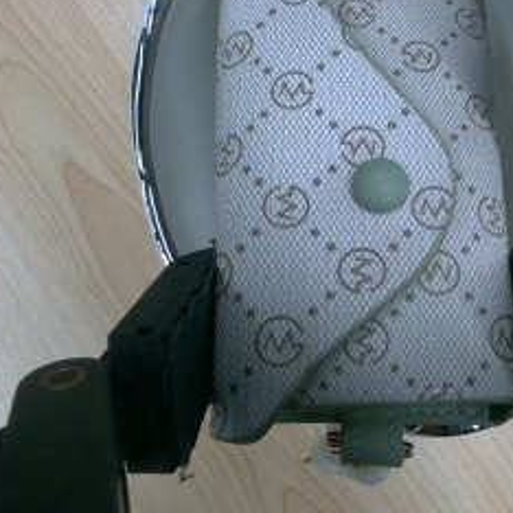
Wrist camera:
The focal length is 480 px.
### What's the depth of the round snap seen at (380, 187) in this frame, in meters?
Maybe 0.085 meters.

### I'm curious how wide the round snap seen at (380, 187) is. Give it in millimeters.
Somewhere near 10 millimeters.

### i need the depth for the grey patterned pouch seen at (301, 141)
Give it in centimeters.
Looks like 8.8 centimeters.

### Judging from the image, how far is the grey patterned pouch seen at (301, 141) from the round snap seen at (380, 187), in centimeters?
1.7 centimeters

